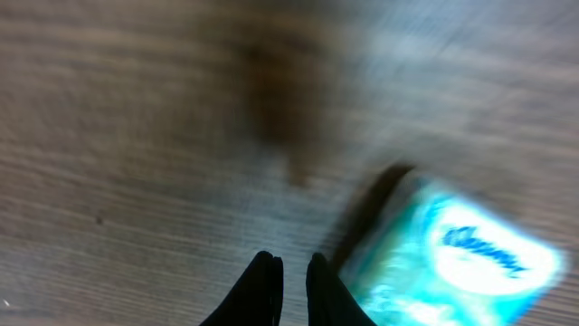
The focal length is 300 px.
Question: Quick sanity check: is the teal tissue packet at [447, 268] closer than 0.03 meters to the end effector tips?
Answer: No.

